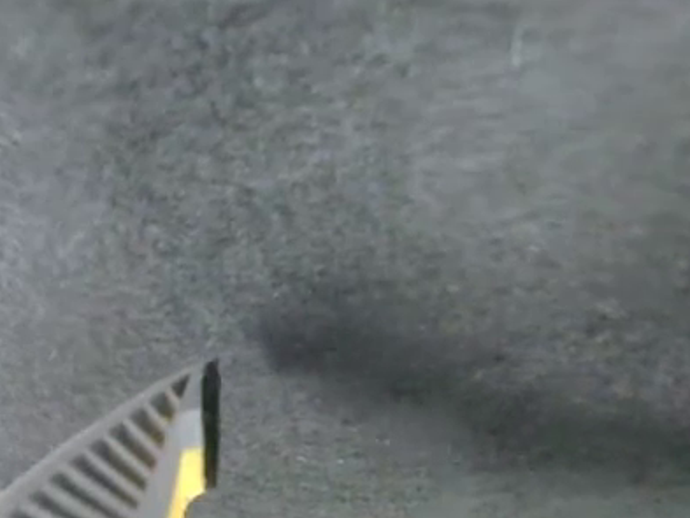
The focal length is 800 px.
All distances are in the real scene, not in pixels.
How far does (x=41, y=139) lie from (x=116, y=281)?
2.8 centimetres

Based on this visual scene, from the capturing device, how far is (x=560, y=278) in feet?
0.38

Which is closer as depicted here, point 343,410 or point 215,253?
point 215,253

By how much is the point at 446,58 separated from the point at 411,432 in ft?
0.24

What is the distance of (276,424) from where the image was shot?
0.15 metres

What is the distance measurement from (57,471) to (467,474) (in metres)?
0.08

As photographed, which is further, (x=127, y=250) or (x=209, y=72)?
(x=127, y=250)

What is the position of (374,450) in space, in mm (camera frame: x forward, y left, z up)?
(149, -5, -35)

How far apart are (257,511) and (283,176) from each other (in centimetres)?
9.0

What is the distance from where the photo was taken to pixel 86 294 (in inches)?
5.15

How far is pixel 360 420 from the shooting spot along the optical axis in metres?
0.14

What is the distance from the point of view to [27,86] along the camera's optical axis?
105 millimetres

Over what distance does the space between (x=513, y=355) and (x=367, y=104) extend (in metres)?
0.05

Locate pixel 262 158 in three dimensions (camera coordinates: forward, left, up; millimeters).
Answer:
(108, 11, 14)

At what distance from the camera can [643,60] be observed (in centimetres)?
9.3

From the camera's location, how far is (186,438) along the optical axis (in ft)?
0.37

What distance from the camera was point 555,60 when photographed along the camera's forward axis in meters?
0.09

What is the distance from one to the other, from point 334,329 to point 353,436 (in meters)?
0.03

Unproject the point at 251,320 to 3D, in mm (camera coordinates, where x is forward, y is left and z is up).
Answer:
(130, 15, -10)

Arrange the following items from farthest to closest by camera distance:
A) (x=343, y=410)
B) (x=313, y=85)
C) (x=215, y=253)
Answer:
(x=343, y=410) → (x=215, y=253) → (x=313, y=85)

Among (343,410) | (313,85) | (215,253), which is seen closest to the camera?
(313,85)

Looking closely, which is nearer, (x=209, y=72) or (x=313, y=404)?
(x=209, y=72)

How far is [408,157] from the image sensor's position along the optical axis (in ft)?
0.34
